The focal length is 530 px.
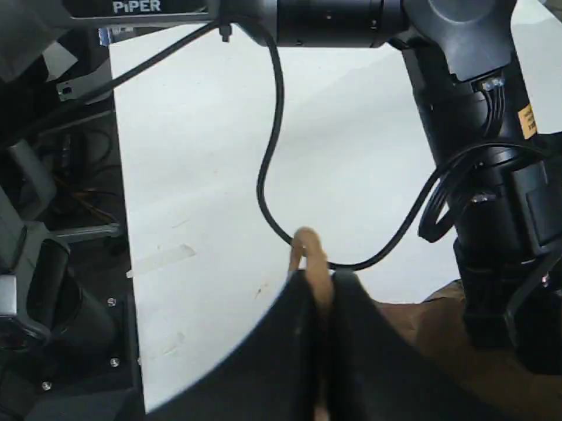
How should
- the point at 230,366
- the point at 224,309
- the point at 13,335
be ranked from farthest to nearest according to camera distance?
the point at 224,309, the point at 13,335, the point at 230,366

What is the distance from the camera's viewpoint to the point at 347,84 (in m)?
0.81

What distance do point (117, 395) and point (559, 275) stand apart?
441 millimetres

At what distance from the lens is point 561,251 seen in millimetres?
313

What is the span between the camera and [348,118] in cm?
76.4

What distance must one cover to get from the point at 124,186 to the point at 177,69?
248 millimetres

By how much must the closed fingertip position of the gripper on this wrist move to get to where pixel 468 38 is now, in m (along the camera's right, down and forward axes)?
(0.094, -0.118, 0.161)

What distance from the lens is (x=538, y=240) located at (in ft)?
1.01

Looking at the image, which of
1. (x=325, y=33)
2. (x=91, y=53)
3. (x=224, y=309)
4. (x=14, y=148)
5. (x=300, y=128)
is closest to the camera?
(x=325, y=33)

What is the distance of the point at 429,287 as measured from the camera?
1.929 feet

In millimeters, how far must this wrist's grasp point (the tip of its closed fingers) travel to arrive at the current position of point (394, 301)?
484

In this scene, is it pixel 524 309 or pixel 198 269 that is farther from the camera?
pixel 198 269

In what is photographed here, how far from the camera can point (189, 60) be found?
2.983 ft

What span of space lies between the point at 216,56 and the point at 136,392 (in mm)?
556

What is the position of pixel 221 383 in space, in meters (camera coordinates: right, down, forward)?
(-0.008, 0.022, 0.072)

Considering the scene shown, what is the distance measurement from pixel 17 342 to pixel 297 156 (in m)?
0.40

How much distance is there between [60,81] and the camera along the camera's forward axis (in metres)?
2.05

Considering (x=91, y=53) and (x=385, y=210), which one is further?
(x=91, y=53)

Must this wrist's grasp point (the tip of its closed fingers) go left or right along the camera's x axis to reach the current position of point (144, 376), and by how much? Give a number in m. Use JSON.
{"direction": "left", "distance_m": 0.153}

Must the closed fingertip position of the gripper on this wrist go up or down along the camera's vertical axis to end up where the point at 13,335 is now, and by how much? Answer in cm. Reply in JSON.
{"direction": "down", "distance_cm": 8.1}

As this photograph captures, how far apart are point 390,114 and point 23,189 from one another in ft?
3.16

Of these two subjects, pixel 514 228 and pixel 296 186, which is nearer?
pixel 514 228

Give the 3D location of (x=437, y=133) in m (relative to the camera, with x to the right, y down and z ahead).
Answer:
(0.096, -0.047, 0.319)

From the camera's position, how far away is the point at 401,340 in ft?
0.28

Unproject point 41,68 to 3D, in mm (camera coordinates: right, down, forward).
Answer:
(-856, -513, 1978)

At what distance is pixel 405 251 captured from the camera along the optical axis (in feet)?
2.03

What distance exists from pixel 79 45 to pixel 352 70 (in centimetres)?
162.2
